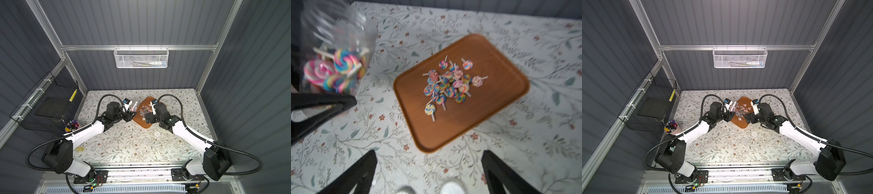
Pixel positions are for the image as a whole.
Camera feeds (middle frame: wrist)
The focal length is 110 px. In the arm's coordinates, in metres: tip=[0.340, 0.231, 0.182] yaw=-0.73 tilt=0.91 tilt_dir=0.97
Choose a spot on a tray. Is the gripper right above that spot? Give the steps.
Tray: pixel (482, 117)
Spot straight below the gripper: (443, 152)
Error right in the image ≈ 0.093 m
Error up in the image ≈ 0.070 m
Image right, in the arm's axes = (cos(yaw), sin(yaw)) = (cos(-0.73), sin(-0.73)) = (0.745, -0.667)
Image up, in the arm's axes = (-sin(yaw), cos(yaw)) = (0.667, 0.745)
Move = error right · image right + error up · image up = 0.093 · (0.745, -0.667) + 0.070 · (0.667, 0.745) = (0.116, -0.010) m
New position = tip + move = (0.340, 0.231) + (0.116, -0.010) = (0.456, 0.221) m
Length of the move = √(0.116² + (-0.010)²) = 0.116 m
Lined up (within 0.02 m)? 0.116 ≥ 0.02, so no
